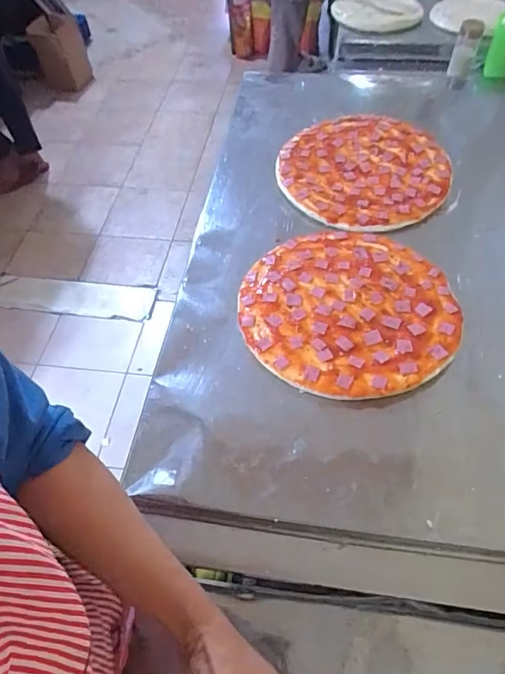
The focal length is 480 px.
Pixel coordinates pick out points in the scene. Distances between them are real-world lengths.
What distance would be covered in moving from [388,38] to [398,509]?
1.076 m

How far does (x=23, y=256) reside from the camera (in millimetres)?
1937

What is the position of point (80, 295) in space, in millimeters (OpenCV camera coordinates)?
(-626, -151, 1735)

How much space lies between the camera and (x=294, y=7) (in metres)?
2.061

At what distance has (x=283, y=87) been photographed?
1.020 metres

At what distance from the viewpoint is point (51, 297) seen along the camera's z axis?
1720 millimetres

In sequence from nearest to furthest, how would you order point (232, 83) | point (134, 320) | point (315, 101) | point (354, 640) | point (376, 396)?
1. point (354, 640)
2. point (376, 396)
3. point (315, 101)
4. point (134, 320)
5. point (232, 83)

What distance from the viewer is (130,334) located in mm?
1633

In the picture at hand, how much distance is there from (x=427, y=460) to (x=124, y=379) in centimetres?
119.8

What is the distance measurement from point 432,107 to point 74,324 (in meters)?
1.286

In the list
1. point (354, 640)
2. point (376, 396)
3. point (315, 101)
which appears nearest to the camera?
point (354, 640)

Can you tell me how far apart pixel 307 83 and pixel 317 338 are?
756 mm

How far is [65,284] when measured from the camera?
1.757 meters

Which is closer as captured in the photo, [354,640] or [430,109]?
[354,640]

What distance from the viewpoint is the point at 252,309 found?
63.9cm

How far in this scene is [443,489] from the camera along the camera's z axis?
0.487 m

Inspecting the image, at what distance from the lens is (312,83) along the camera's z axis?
1076 mm

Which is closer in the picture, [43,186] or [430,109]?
[430,109]

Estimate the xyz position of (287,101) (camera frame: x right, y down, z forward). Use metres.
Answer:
(0.071, -0.483, 0.978)

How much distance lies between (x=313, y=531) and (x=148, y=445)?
0.201m

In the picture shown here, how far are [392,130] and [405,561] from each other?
2.297 ft

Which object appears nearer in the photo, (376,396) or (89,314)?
(376,396)

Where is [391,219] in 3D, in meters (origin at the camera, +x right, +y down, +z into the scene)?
(0.215, -0.181, 0.739)
